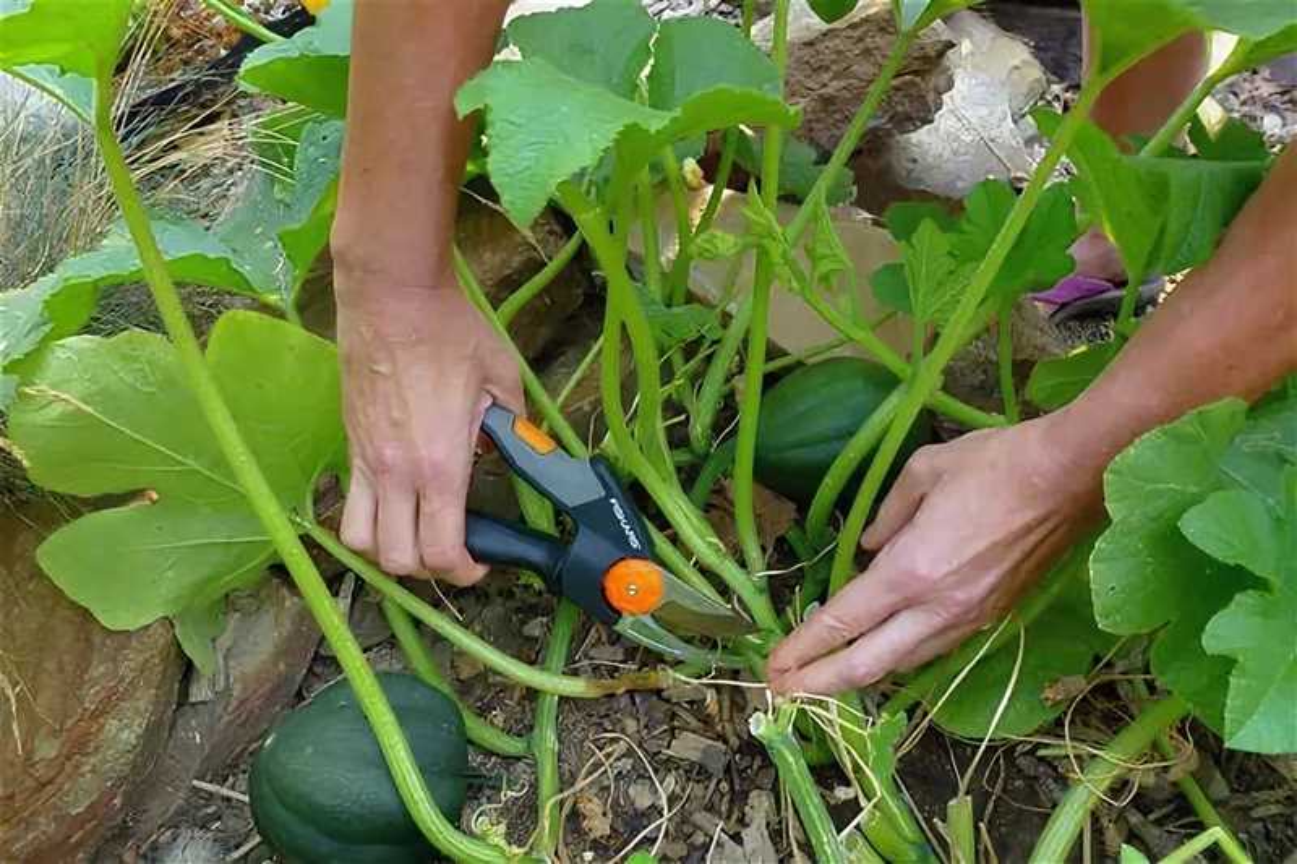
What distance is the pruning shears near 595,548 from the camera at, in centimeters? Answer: 110.4 cm
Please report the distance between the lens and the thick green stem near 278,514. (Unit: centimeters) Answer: 104.6 cm
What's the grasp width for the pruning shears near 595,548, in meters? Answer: 0.059 m
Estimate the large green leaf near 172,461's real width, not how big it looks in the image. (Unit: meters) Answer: 0.179 m
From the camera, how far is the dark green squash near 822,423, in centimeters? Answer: 120.8 cm
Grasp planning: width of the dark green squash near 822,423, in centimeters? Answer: 9.4 cm
